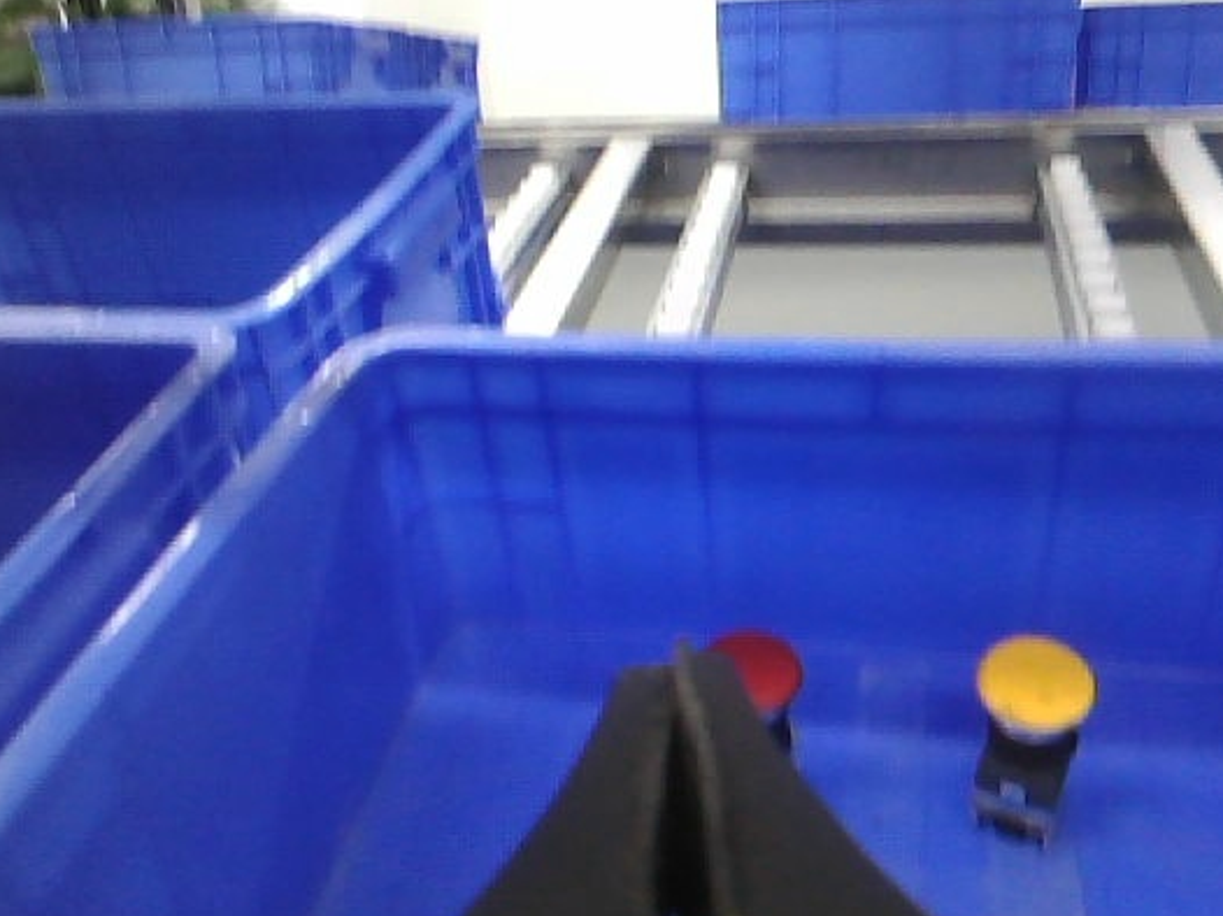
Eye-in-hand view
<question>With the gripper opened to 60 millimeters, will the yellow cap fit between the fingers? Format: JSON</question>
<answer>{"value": true}</answer>
